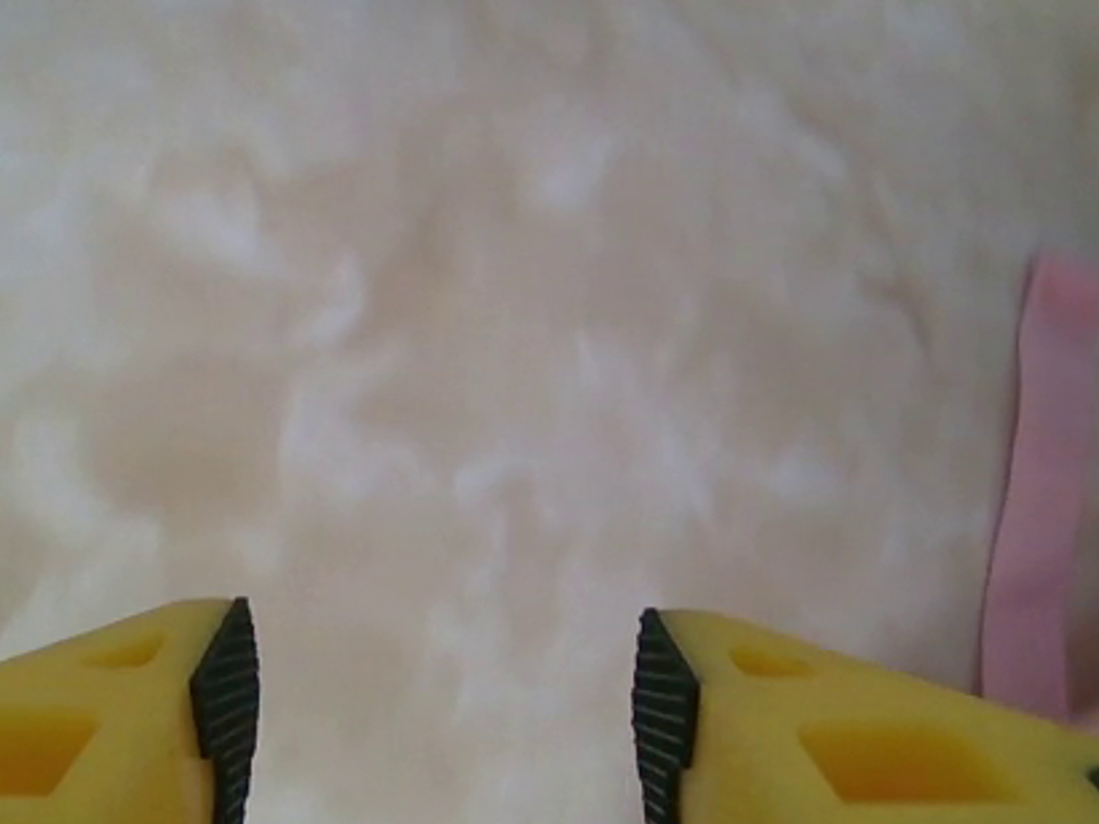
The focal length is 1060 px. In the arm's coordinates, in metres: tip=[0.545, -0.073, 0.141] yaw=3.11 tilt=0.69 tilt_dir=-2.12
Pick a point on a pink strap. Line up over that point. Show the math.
Pink strap: pixel (1046, 480)
Spot straight below the gripper: (214, 524)
Error right in the picture ≈ 0.217 m
Error up in the picture ≈ 0.005 m
Picture right, in the arm's axes = (cos(yaw), sin(yaw)) = (cos(3.11), sin(3.11)) = (-1.000, 0.032)
Picture up, in the arm's axes = (-sin(yaw), cos(yaw)) = (-0.032, -1.000)
Move = error right × picture right + error up × picture up = 0.217 × (-1.000, 0.032) + 0.005 × (-0.032, -1.000) = (-0.217, 0.002) m
Target = tip + move = (0.545, -0.073) + (-0.217, 0.002) = (0.328, -0.071) m
Length of the move = √((-0.217)² + 0.002²) = 0.217 m
Lined up before the move (within 0.02 m)? 0.217 ≥ 0.02, so no
